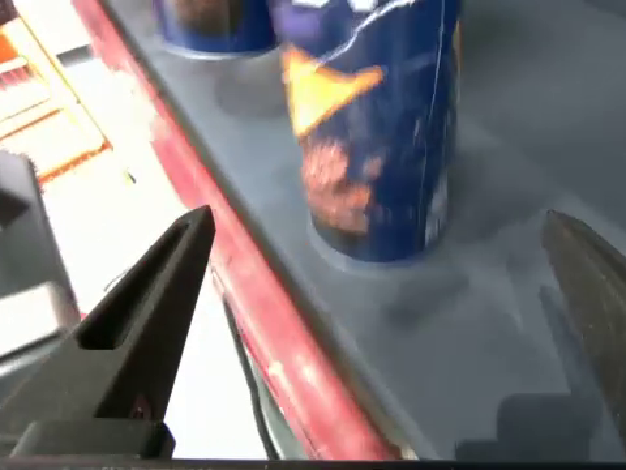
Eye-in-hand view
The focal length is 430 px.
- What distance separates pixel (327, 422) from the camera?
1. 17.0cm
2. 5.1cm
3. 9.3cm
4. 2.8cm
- 1.
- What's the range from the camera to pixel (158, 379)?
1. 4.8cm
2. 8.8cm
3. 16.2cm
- 2.
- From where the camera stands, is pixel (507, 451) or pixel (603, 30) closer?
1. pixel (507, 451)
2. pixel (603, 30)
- 1.
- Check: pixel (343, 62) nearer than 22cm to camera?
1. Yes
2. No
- 1.
